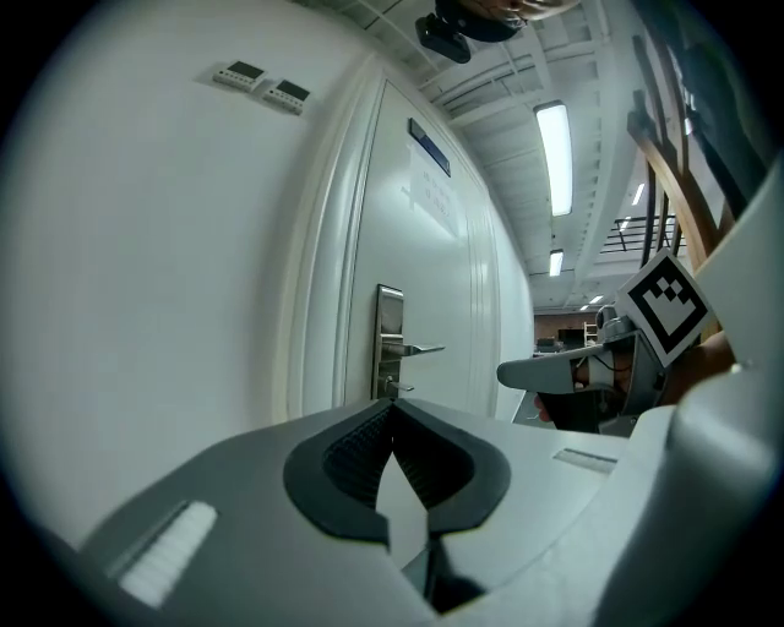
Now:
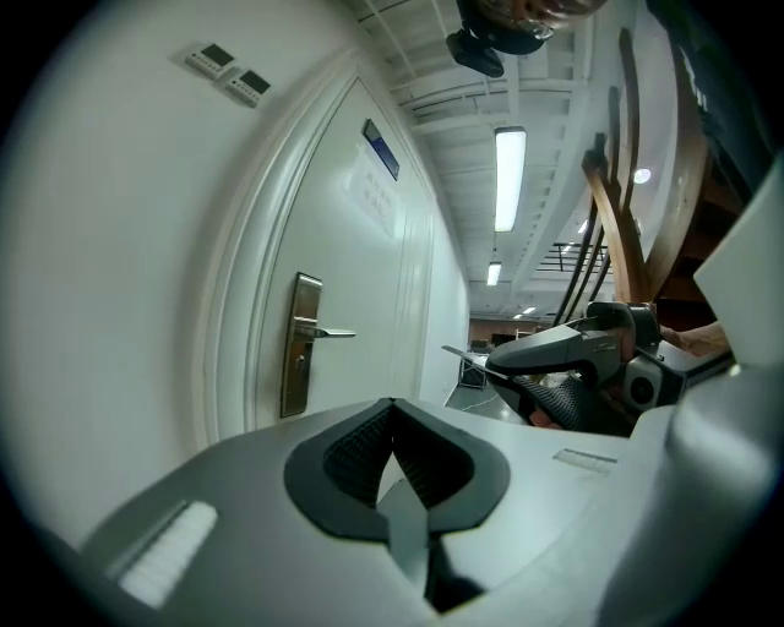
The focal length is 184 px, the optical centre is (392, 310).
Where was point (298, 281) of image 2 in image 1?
[379, 293]
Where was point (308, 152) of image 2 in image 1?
[365, 156]
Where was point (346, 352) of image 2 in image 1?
[432, 367]
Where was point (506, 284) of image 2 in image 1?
[569, 273]
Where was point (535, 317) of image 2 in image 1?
[603, 307]
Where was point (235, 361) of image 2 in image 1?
[321, 390]
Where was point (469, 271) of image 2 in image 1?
[529, 263]
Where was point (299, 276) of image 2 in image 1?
[380, 288]
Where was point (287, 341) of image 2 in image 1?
[374, 360]
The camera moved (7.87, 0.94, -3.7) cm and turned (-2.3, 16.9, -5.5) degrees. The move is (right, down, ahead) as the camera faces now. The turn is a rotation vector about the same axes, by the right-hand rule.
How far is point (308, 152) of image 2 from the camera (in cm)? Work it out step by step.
Same point in image 1: (365, 156)
Lens distortion: too large to triangulate
Estimated depth ≈ 33.7 cm
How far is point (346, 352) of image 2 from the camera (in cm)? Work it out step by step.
Same point in image 1: (432, 367)
Lens distortion: small
With the camera's turn undone = (432, 367) rotated by (2.3, -16.9, 5.5) degrees = (372, 359)
Parallax in x = 372 - 346 = 26 px
Pixels from centre = 372 - 392 = -20 px
Depth = (focal length · move right - pixels from centre · move ahead) / parallax = (184 · 7.87 - (-20) · (-3.7)) / 26 = (1448.08 - 74) / 26 = 1374.08 / 26 = 52.8 cm
